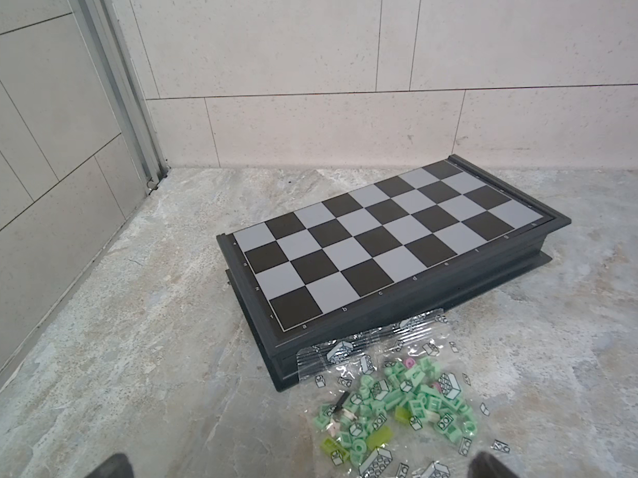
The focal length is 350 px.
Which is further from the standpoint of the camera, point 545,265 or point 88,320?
point 545,265

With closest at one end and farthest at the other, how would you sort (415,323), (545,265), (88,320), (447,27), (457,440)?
(457,440) < (415,323) < (88,320) < (545,265) < (447,27)

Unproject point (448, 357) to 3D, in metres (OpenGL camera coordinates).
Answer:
(0.087, -0.077, -0.235)

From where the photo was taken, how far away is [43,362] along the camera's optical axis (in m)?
0.242

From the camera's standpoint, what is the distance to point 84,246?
390mm

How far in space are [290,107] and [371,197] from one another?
189 millimetres

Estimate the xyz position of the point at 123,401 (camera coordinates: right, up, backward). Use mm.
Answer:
(-131, -103, -217)

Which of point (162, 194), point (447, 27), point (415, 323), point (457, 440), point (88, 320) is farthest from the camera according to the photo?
point (162, 194)

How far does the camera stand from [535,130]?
16.79 inches

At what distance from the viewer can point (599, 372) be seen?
226mm

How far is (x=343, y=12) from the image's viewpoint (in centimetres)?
38.2

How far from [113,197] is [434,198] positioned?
0.384m

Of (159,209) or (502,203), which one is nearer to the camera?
(502,203)

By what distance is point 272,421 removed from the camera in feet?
0.671

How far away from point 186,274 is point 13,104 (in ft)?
0.717

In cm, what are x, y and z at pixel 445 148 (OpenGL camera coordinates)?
(15.3, 10.1, -44.8)

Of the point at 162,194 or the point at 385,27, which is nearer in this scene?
the point at 385,27

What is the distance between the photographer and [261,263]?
0.840 feet

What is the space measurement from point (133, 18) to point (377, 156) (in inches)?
12.61

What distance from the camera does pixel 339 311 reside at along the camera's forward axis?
0.725ft

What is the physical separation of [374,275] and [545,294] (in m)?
0.140

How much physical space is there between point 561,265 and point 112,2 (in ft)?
1.692

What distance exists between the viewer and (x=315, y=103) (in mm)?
435
